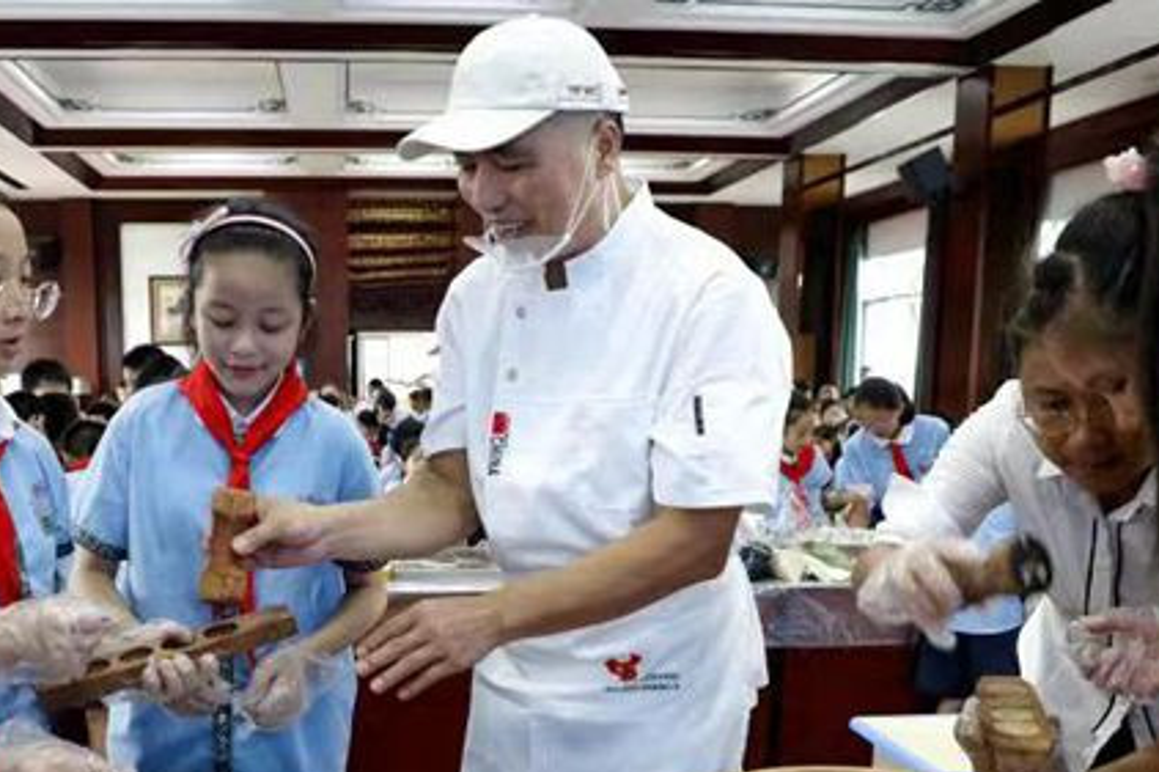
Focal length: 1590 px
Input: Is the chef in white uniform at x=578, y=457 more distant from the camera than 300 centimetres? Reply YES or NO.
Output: NO
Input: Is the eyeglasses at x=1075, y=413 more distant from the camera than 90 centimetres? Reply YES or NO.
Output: YES
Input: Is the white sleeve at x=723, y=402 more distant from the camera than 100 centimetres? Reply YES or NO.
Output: YES
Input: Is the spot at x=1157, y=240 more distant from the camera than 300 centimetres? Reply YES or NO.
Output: NO
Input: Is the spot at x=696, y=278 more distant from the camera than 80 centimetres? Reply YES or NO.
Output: YES
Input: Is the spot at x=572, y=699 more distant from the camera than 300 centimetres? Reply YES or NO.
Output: NO
